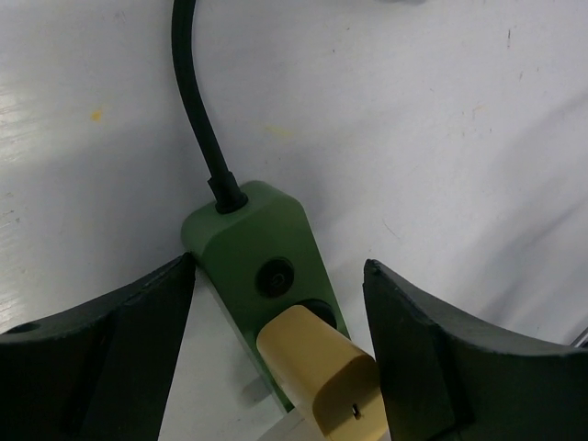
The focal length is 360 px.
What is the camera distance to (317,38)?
0.16 meters

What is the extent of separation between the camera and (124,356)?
89 millimetres

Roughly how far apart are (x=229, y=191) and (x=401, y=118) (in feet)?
0.36

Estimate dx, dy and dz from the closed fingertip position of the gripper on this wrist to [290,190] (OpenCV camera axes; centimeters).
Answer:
(0.5, -3.3, 2.2)

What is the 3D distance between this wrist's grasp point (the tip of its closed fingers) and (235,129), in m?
0.06

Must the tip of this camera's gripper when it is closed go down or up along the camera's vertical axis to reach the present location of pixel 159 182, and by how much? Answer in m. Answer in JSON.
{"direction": "up", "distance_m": 0.034}

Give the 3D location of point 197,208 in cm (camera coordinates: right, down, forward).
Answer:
(-4.0, -0.6, 15.1)

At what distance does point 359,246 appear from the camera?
0.20 m

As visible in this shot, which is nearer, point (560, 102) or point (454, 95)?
point (454, 95)

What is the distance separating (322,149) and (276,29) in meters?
0.06

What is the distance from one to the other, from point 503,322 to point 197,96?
0.33 metres

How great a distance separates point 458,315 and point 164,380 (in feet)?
0.31

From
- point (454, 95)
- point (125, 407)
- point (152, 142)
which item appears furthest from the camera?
point (454, 95)

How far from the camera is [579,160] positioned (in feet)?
1.02

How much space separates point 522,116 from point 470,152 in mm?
57

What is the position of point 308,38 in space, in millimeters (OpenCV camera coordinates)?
(7, -80, 155)

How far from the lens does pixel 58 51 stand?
0.11 m

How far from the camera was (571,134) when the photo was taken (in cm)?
29.3

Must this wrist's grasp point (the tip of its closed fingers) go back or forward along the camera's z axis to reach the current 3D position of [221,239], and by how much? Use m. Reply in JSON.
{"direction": "back", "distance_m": 0.021}

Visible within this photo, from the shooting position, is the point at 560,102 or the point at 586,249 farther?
the point at 586,249

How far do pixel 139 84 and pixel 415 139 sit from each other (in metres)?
0.15

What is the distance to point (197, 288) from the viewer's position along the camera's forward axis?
161 millimetres

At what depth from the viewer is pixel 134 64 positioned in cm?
12.5

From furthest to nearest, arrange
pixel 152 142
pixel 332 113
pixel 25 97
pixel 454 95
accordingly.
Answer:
pixel 454 95, pixel 332 113, pixel 152 142, pixel 25 97

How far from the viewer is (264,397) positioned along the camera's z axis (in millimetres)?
199

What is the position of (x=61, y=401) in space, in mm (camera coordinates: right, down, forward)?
(-43, 33, 66)

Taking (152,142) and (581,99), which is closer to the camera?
(152,142)
